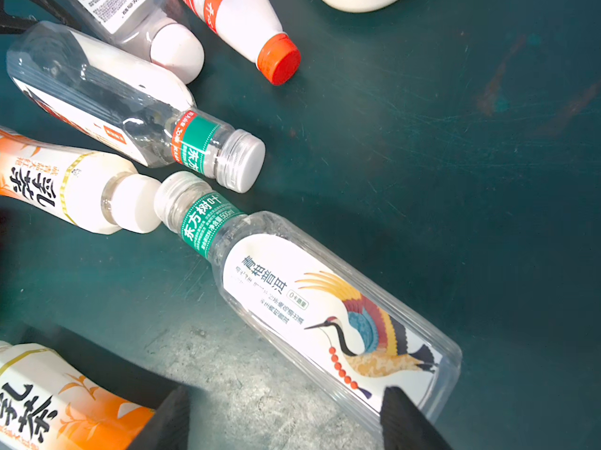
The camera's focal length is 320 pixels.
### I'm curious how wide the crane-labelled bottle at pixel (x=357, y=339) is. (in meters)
0.056

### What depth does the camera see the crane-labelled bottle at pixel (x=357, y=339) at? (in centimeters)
15.4

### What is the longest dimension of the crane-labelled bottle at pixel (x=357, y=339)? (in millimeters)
201

